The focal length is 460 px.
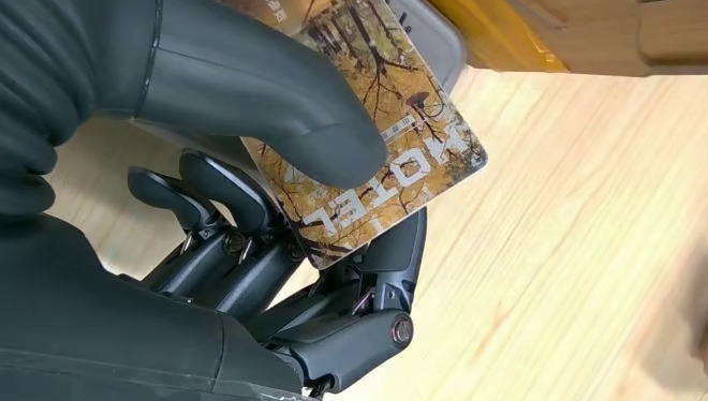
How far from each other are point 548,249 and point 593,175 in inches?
1.98

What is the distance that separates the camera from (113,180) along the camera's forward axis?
0.187 meters

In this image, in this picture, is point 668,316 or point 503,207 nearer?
point 503,207

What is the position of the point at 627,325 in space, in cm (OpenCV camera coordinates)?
(19.6, 9.0, 31.9)

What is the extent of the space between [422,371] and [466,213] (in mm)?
92

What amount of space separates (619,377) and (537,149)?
0.211 meters

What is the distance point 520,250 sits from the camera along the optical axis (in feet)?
0.844

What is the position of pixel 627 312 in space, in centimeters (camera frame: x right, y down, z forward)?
(19.3, 7.9, 31.5)

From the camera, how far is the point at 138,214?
19.4 centimetres

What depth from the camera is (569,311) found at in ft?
0.944

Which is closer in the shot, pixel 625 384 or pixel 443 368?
pixel 443 368

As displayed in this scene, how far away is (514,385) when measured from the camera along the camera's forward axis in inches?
11.24

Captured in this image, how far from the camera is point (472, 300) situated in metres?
0.252

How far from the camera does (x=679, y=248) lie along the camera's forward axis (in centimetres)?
32.2

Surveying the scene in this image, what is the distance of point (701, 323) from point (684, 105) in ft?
0.640

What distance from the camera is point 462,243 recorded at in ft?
0.784

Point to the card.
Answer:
(410,102)

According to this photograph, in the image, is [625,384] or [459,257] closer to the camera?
[459,257]
